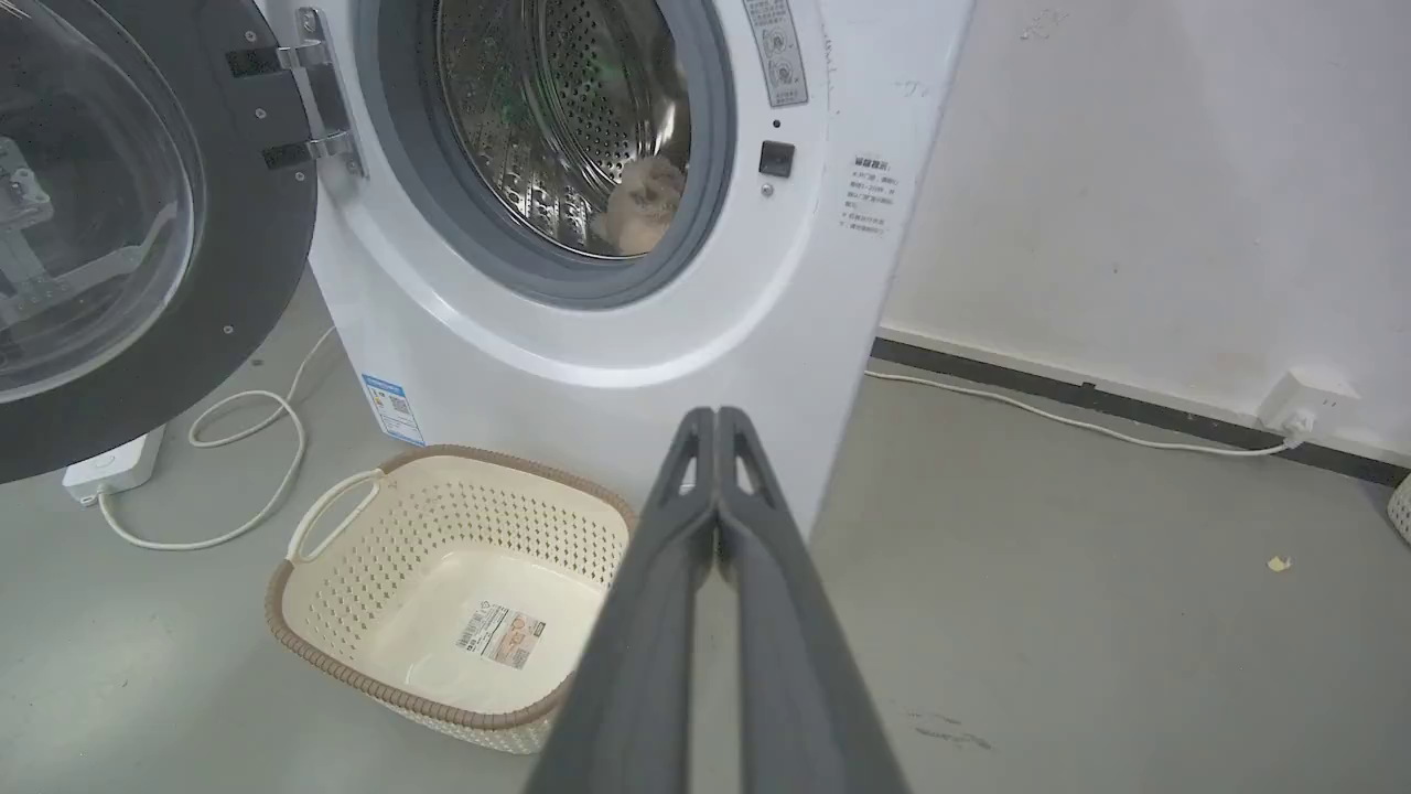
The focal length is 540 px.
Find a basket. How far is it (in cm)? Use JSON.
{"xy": [438, 602], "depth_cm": 60.6}
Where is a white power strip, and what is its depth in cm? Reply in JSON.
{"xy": [115, 470], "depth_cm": 69.2}
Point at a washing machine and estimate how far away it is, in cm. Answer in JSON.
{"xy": [585, 185], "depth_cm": 81.8}
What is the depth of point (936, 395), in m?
0.953
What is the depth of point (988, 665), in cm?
58.8
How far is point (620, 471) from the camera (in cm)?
61.4
